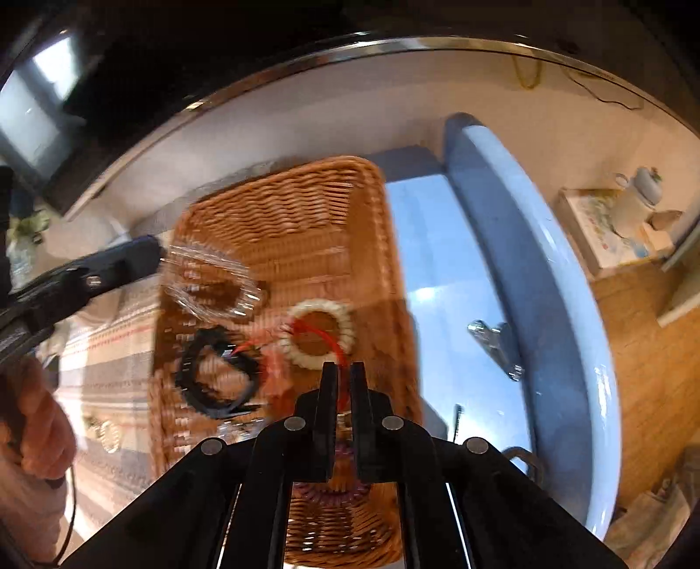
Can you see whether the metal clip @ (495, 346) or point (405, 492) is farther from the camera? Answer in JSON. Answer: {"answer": "metal clip @ (495, 346)"}
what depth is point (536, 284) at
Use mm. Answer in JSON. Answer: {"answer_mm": 137}
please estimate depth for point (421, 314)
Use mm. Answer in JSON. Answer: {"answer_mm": 204}
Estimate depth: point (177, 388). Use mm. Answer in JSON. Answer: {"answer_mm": 166}
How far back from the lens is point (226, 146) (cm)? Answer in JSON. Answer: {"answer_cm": 24.1}
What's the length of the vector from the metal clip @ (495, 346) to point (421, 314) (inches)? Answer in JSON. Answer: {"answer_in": 2.5}
